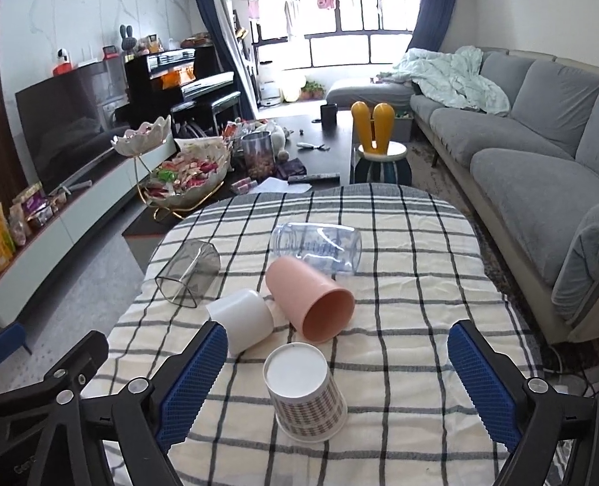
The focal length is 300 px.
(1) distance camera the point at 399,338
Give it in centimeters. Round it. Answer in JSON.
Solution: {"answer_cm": 32}
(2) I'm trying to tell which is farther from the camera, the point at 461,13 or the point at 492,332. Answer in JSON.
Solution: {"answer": "point at 461,13"}
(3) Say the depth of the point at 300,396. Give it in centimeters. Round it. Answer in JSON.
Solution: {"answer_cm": 20}
